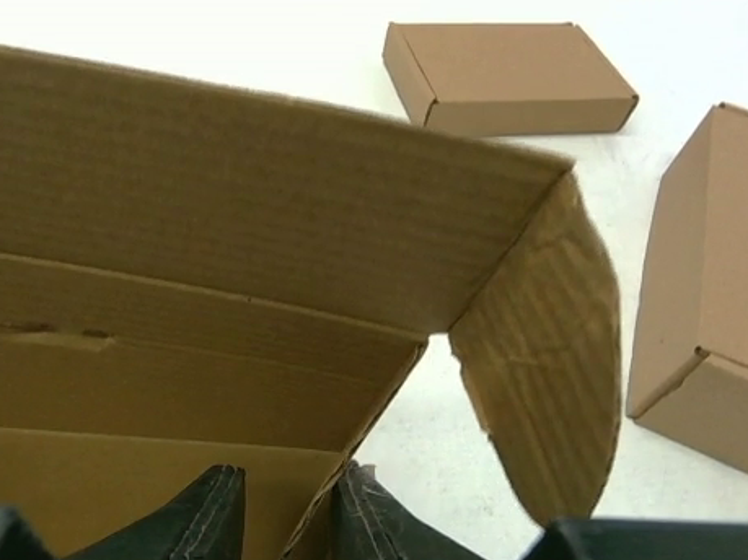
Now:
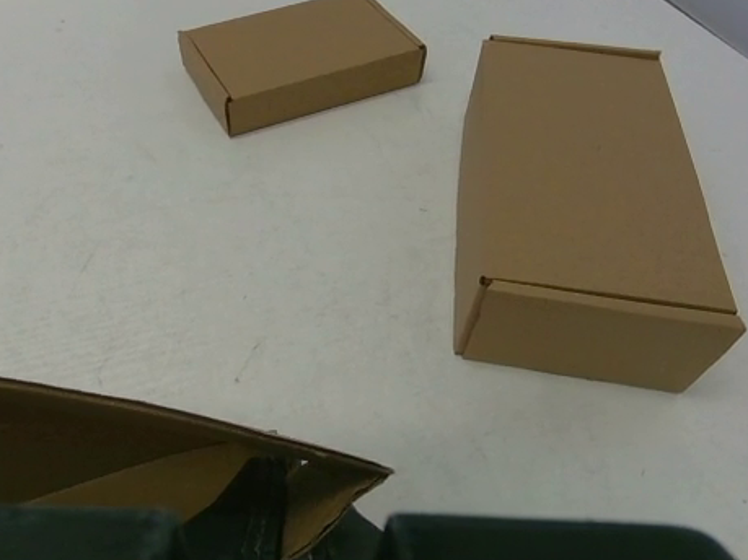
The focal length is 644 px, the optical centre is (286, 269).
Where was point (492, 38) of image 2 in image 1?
[723, 105]
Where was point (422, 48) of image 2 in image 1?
[635, 98]
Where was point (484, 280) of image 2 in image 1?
[700, 351]
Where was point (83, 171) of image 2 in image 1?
hidden
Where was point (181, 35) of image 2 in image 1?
[393, 26]
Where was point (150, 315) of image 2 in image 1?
hidden
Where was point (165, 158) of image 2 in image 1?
hidden
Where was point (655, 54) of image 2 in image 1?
out of view
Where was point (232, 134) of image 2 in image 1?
hidden
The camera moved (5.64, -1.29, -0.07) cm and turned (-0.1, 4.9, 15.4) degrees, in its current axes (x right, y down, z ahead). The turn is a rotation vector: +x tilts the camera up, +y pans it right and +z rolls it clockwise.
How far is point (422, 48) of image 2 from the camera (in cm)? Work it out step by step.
Same point in image 1: (635, 98)
Lens distortion: small
Without the rotation = (635, 98) rotated by (0.1, -4.9, -15.4) degrees = (513, 27)
Shift in x = 513 - 422 = 91 px
Pixels from centre = 513 - 286 = 227 px
Depth = (focal length · move right - pixels from centre · move ahead) / shift = (644 · 5.64 - 227 · (-0.07)) / 91 = (3632.16 - (-15.89)) / 91 = 3648.05 / 91 = 40.1 cm
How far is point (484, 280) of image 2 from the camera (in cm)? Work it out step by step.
Same point in image 1: (700, 351)
Lens distortion: small
Without the rotation = (700, 351) rotated by (0.1, -4.9, -15.4) degrees = (633, 246)
Shift in x = 633 - 484 = 149 px
Pixels from centre = 633 - 286 = 347 px
Depth = (focal length · move right - pixels from centre · move ahead) / shift = (644 · 5.64 - 347 · (-0.07)) / 149 = (3632.16 - (-24.29)) / 149 = 3656.45 / 149 = 24.5 cm
